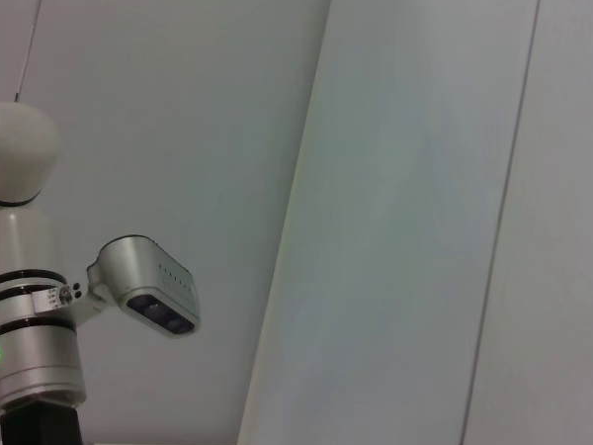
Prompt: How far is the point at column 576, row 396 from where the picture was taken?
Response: 45.2 cm

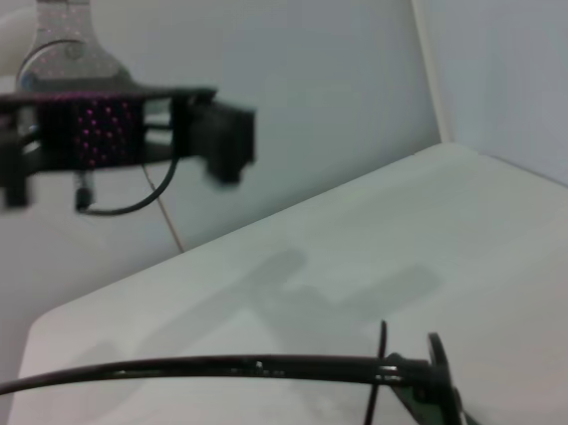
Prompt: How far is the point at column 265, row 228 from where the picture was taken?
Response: 73.1 cm

